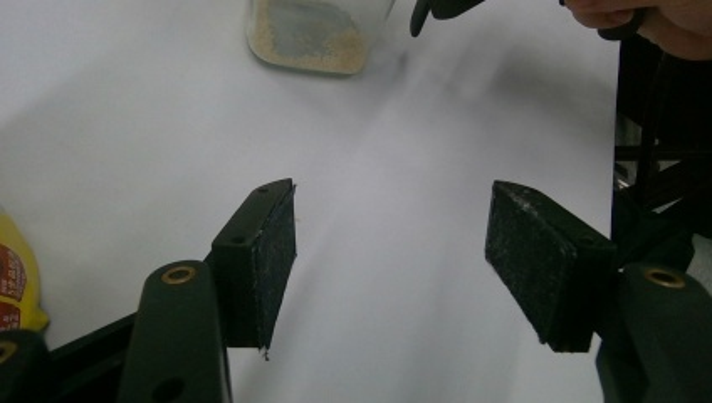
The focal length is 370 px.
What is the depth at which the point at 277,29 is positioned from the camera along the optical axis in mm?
208

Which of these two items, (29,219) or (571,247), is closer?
(571,247)

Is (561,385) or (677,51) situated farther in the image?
(677,51)

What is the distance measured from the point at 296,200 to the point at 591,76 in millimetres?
291

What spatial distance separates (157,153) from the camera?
0.167 meters

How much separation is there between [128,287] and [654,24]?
0.323 m

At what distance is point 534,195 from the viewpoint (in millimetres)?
93

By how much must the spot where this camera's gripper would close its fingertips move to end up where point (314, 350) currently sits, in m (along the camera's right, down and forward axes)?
(-0.027, 0.060, 0.040)

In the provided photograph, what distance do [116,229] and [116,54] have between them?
9.5 cm

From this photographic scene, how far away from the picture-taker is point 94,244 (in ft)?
0.471

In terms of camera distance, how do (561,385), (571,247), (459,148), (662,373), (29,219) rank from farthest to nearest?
(459,148) > (561,385) > (29,219) > (571,247) > (662,373)

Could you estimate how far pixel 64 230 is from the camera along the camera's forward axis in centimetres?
14.2

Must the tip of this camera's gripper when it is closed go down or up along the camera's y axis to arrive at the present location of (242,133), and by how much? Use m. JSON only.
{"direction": "up", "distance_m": 0.037}

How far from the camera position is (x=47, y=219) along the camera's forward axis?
0.467ft

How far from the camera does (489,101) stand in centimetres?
25.7

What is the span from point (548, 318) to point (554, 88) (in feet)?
0.883

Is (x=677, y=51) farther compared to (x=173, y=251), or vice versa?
(x=677, y=51)

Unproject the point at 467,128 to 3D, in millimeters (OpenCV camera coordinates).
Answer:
(73, -48, 238)

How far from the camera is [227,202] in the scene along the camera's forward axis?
168mm

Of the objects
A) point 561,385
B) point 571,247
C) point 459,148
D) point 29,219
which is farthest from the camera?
point 459,148

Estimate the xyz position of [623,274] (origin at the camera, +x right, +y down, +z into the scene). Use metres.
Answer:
(0.050, 0.014, 0.068)

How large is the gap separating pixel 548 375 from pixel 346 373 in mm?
104

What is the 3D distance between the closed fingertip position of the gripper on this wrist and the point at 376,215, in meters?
0.078

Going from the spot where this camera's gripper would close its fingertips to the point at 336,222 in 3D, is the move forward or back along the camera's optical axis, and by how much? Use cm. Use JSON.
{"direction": "forward", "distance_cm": 6.9}

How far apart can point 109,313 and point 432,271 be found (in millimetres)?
140

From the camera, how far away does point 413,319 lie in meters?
0.171

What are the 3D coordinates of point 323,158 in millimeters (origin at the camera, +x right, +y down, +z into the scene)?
(-17, -23, 194)
